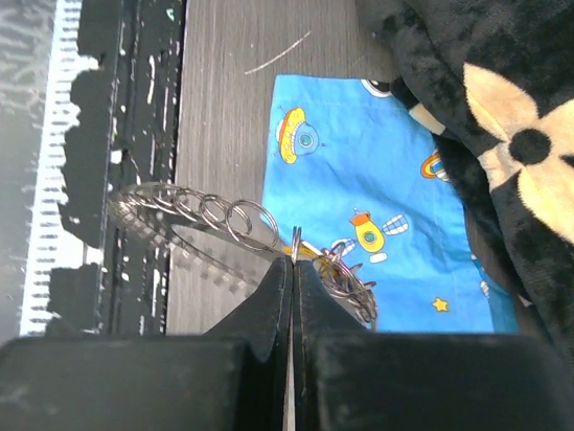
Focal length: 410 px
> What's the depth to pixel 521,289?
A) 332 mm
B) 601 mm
A
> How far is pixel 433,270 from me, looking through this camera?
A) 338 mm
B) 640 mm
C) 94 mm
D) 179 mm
A
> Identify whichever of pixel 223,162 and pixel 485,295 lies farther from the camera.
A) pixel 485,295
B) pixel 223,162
B
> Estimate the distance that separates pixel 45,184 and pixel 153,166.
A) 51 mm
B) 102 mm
B
